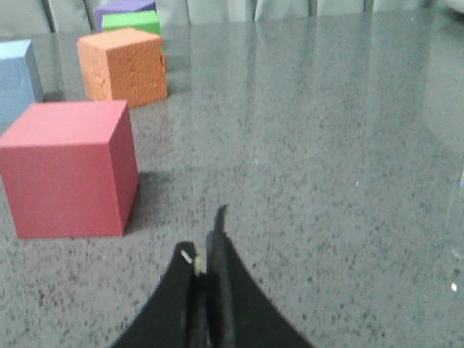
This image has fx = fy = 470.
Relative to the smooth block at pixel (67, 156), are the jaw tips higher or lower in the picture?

The jaw tips are lower in the picture.

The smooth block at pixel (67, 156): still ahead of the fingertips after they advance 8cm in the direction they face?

yes

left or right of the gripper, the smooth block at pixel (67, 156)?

Easy: left.

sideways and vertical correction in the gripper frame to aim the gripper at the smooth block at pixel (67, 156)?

It's 7.2cm left and 2.1cm down.

